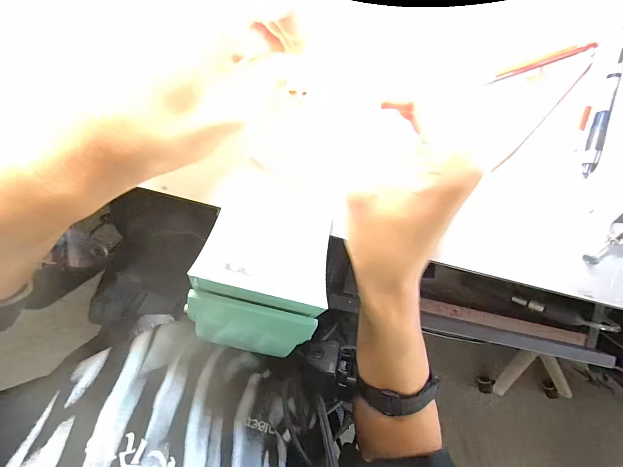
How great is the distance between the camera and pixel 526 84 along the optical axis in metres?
0.257

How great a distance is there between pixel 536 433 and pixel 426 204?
1.711 metres

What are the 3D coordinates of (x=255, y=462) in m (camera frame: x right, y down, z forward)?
(-0.050, 0.206, 0.274)

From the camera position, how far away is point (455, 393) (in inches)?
55.16

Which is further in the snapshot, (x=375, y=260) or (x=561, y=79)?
(x=561, y=79)

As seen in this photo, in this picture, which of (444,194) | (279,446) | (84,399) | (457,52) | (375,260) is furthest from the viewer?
(279,446)

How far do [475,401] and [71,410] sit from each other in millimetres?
1610

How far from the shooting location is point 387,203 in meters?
0.165

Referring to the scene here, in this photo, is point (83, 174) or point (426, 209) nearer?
point (83, 174)

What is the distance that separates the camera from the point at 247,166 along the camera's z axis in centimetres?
22.5

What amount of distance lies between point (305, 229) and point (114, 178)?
0.122 meters

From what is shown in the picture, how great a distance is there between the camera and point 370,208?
0.554 ft

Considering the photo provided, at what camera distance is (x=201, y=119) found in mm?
131

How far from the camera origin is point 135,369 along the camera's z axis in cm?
24.1

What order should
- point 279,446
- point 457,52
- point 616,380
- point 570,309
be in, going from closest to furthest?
point 457,52, point 279,446, point 570,309, point 616,380

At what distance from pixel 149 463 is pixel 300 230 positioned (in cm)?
19.4

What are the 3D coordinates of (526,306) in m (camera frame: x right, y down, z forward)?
(0.299, 0.101, 0.423)

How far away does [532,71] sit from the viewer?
0.846 feet

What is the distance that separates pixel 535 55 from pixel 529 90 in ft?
0.097

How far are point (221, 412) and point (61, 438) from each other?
0.129 m

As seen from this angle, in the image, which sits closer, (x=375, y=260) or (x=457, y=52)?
(x=375, y=260)

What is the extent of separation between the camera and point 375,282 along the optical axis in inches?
7.53

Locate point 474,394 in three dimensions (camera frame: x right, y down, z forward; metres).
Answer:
(0.735, 0.727, 1.372)
